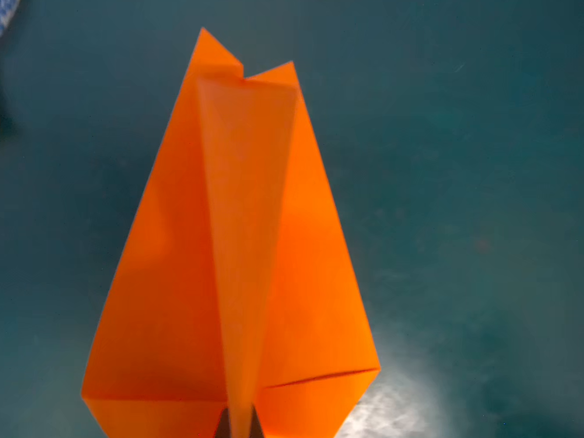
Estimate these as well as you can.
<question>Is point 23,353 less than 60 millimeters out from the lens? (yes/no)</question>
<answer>No</answer>
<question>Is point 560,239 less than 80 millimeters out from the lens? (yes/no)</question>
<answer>No</answer>
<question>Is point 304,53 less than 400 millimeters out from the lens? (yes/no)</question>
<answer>Yes</answer>
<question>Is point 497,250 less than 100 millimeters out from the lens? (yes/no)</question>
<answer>No</answer>
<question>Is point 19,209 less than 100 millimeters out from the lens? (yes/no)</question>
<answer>No</answer>
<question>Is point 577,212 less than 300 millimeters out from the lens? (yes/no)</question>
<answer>Yes</answer>
